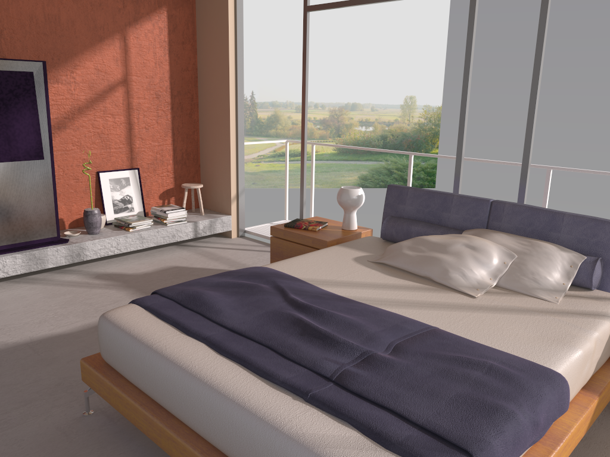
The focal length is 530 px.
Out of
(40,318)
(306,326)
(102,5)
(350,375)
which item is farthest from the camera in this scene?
(102,5)

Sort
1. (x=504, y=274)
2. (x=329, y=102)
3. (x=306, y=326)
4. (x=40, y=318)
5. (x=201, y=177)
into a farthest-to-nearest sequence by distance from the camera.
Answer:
(x=329, y=102), (x=201, y=177), (x=40, y=318), (x=504, y=274), (x=306, y=326)

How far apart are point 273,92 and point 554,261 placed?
796 inches

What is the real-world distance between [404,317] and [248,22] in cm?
2093

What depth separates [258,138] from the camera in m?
22.5

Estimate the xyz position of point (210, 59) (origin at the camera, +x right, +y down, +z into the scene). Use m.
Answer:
(-1.04, -1.87, 5.82)

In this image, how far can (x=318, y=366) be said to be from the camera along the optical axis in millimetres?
2023

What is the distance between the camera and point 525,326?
2499 mm

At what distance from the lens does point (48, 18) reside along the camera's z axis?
4.80 meters

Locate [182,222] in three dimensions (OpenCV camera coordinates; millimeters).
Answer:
(-1299, -60, 5605)

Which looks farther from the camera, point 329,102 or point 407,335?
point 329,102

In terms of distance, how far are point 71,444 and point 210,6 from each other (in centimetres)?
467

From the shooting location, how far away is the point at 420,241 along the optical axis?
3317 mm

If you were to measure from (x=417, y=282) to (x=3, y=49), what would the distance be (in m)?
4.06

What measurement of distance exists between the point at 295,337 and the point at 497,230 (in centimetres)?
185

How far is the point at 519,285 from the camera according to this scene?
2.94 m

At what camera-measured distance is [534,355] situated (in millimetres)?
2217

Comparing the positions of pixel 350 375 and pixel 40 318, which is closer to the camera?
pixel 350 375

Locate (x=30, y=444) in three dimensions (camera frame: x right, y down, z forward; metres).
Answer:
(-1.28, 1.01, 2.46)

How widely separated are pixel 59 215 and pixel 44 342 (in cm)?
205

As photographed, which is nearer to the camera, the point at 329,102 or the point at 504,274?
the point at 504,274

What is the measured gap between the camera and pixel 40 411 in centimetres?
272

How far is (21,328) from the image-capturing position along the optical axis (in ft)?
12.0
